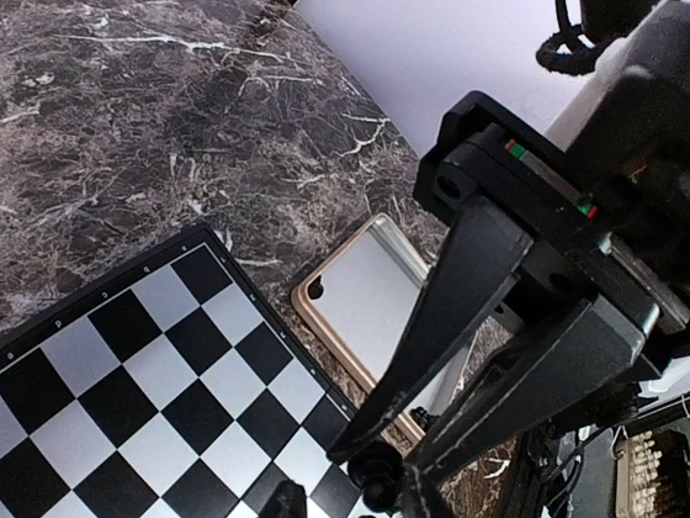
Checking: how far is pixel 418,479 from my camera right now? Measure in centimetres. Looks like 8.4 cm.
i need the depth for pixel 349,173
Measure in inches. Roughly 17.9 in.
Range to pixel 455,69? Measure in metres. Depth: 0.595 m.
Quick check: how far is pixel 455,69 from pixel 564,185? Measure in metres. About 0.579 m apart.
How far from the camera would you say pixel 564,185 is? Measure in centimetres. I'd say 9.8 cm.
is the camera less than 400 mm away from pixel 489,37 No.
